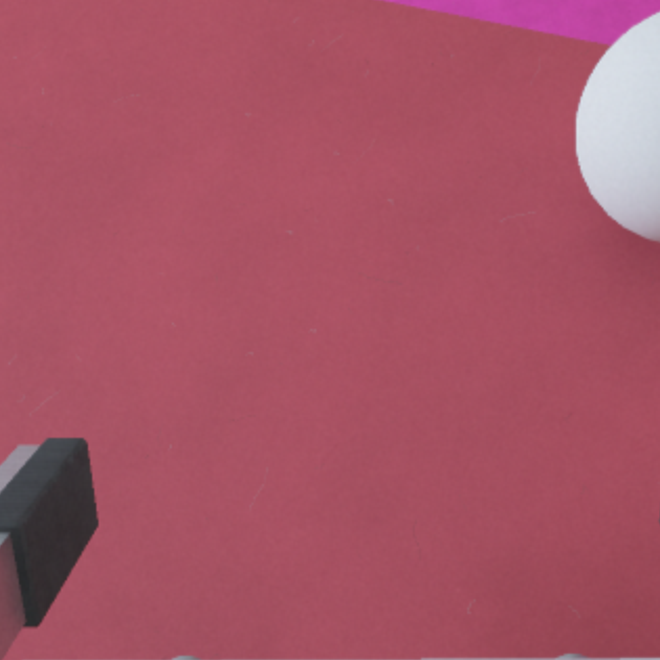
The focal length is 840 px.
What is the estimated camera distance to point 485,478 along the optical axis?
0.621 ft

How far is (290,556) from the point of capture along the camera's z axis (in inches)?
7.57

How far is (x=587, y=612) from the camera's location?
0.17 metres

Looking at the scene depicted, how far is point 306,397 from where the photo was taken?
0.21m

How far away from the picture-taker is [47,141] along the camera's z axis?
0.30m

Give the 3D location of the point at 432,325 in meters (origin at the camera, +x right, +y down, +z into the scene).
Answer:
(0.026, -0.001, 0.216)

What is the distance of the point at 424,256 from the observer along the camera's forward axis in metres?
0.23

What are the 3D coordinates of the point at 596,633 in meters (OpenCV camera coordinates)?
(0.054, 0.061, 0.165)

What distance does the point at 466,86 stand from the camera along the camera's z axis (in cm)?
26.0

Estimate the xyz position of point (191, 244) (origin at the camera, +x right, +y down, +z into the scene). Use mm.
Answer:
(-41, -25, 255)

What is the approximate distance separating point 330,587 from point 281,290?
0.09 metres

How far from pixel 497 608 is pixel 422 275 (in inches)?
3.57

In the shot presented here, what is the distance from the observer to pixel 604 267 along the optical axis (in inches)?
8.33

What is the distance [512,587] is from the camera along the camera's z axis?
0.572 ft
